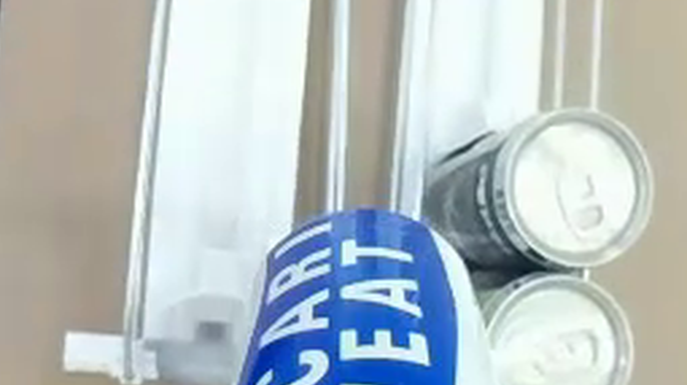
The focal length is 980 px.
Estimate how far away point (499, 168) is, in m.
0.325
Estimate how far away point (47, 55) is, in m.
0.445
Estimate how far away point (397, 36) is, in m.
0.462
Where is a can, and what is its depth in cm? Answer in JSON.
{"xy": [553, 189], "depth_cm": 32.3}
